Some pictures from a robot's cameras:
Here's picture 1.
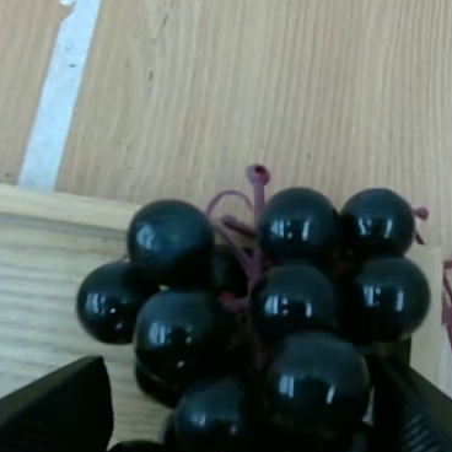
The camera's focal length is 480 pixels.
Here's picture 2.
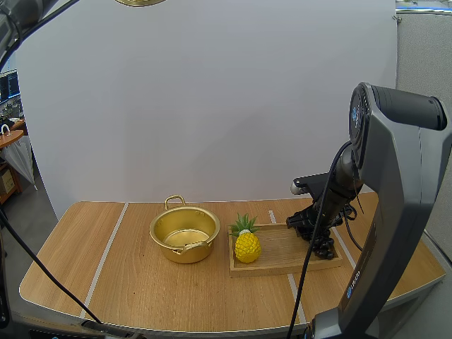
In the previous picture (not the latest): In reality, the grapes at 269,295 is 1.8 cm wide.
